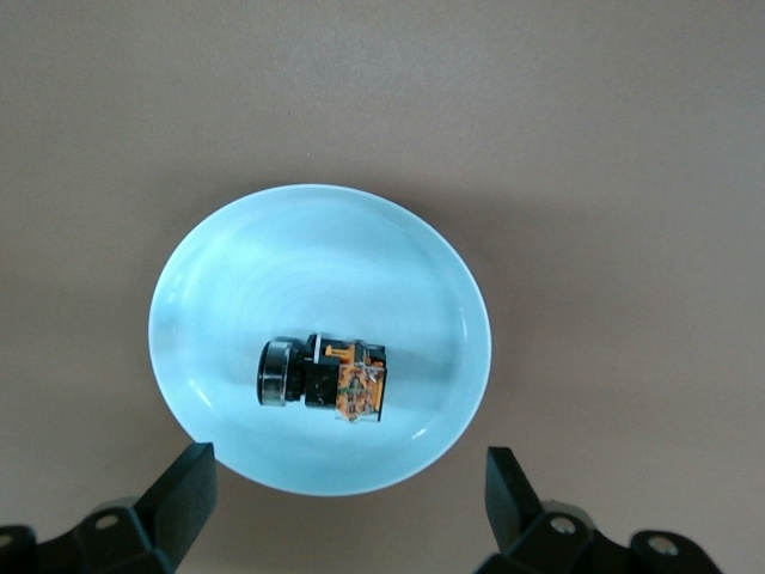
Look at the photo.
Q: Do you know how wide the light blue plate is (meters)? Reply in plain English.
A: To fit around the light blue plate, the fingers should spread 0.183 m.
